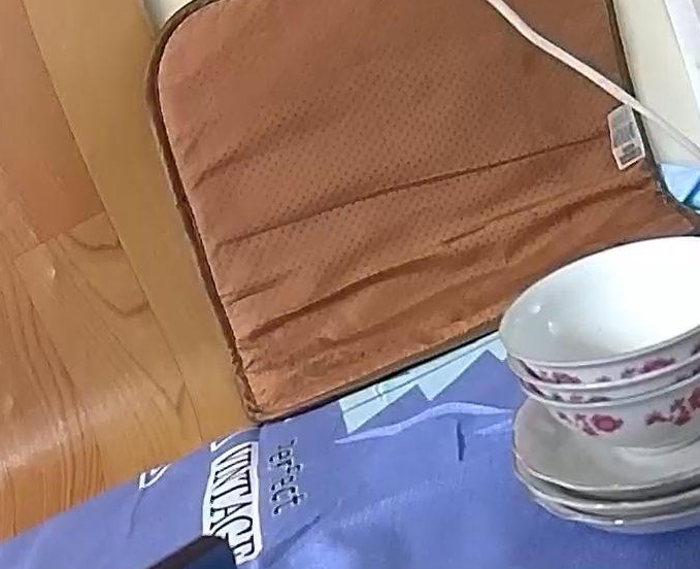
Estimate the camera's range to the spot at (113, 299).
~593 millimetres
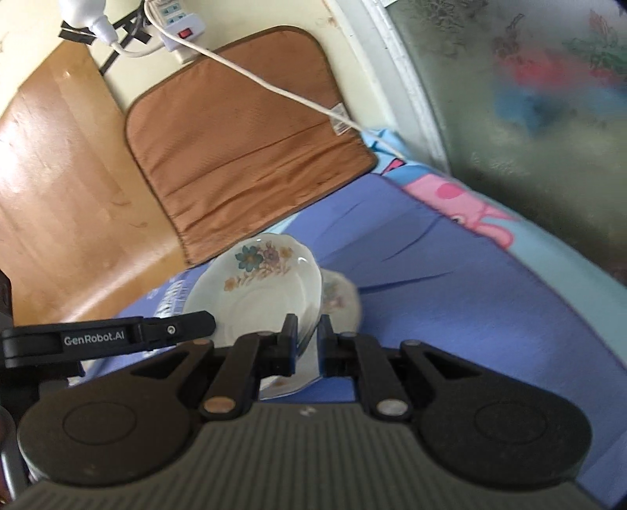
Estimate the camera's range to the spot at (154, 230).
~515 millimetres
